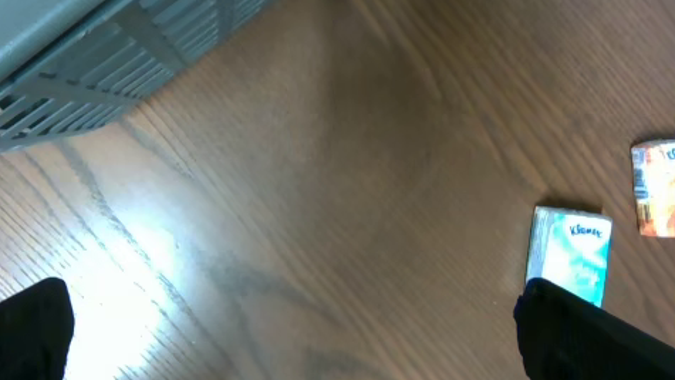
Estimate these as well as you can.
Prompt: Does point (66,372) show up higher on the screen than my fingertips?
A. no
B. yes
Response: A. no

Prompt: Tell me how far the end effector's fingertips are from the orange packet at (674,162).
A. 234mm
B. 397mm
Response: B. 397mm

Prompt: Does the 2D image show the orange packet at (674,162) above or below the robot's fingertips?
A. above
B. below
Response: A. above

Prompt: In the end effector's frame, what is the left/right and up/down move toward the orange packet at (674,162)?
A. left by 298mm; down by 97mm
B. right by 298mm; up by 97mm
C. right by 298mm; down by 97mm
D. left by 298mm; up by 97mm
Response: C. right by 298mm; down by 97mm

